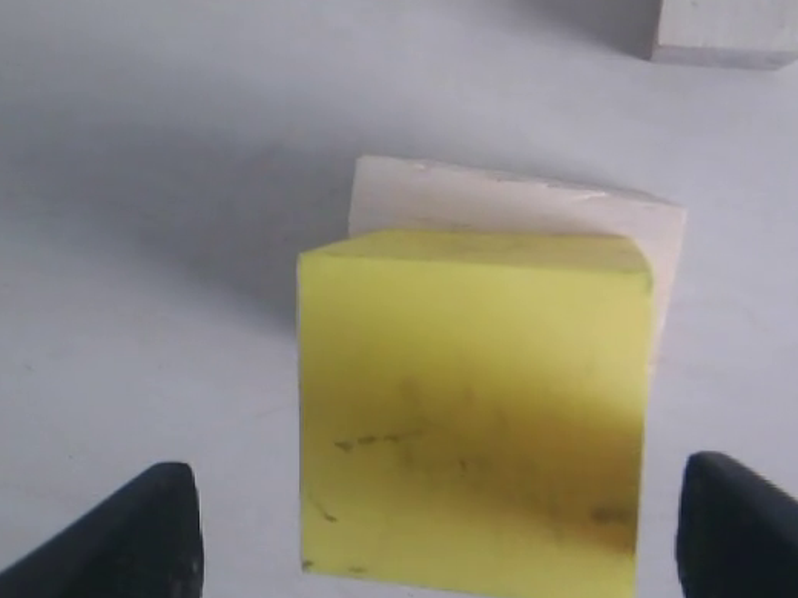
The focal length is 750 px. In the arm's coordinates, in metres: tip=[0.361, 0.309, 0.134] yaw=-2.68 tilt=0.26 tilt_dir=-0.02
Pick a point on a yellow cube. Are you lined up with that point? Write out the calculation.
Yellow cube: at (474, 362)
Going straight down, the gripper lands at: (454, 481)
Offset right in the picture ≈ 0.003 m
Offset up in the picture ≈ 0.021 m
Picture right, in the arm's axes = (cos(yaw), sin(yaw)) = (cos(-2.68), sin(-2.68)) = (-0.895, -0.445)
Picture up, in the arm's axes = (-sin(yaw), cos(yaw)) = (0.445, -0.895)
Move = offset right · picture right + offset up · picture up = 0.003 · (-0.895, -0.445) + 0.021 · (0.445, -0.895) = (0.007, -0.020) m
Target = tip + move = (0.361, 0.309) + (0.007, -0.020) = (0.368, 0.289) m
Distance to move = √(0.007² + (-0.020)²) = 0.021 m
Lined up (within 0.02 m)? 0.021 ≥ 0.02, so no
